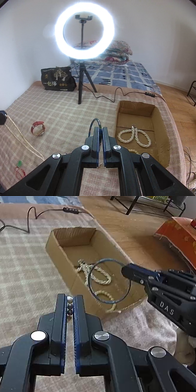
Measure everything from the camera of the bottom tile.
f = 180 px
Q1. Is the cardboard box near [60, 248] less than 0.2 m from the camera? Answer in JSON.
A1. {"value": false}

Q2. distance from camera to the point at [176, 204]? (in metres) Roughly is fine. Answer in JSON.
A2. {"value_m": 2.3}

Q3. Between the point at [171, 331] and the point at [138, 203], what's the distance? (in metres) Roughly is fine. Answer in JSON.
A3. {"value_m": 2.4}

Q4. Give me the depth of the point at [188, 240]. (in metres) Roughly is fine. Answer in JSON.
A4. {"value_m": 1.6}

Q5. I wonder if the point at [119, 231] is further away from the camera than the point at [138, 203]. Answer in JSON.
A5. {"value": false}

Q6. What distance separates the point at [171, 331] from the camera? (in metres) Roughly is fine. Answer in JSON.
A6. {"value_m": 0.5}

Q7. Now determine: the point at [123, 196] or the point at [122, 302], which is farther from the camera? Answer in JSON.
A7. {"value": "point at [123, 196]"}

